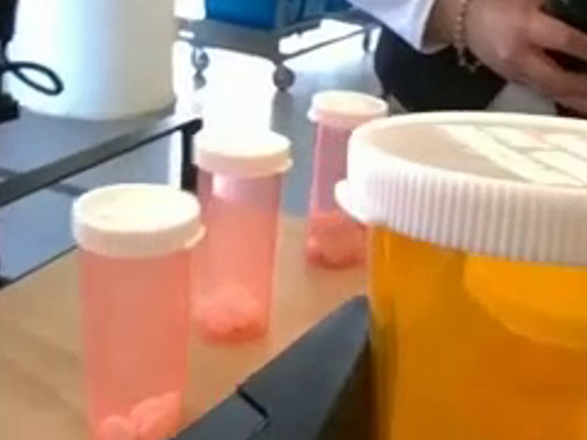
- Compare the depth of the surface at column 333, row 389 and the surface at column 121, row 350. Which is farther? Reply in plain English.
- In this photo, of the surface at column 333, row 389 and the surface at column 121, row 350, the more distant one is the surface at column 121, row 350.
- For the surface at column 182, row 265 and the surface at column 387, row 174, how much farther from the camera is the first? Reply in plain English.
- With the surface at column 387, row 174 set to zero depth, the surface at column 182, row 265 sits at 0.126 m.
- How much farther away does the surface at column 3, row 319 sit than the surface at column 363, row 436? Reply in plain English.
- Taking the surface at column 363, row 436 as the reference, the surface at column 3, row 319 is farther away by 0.198 m.
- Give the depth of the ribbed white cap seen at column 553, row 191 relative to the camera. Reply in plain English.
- The distance between the lens and the ribbed white cap seen at column 553, row 191 is 0.069 m.
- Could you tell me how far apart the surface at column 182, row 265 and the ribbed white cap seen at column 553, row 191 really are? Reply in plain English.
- The direct distance between the surface at column 182, row 265 and the ribbed white cap seen at column 553, row 191 works out to 0.145 m.
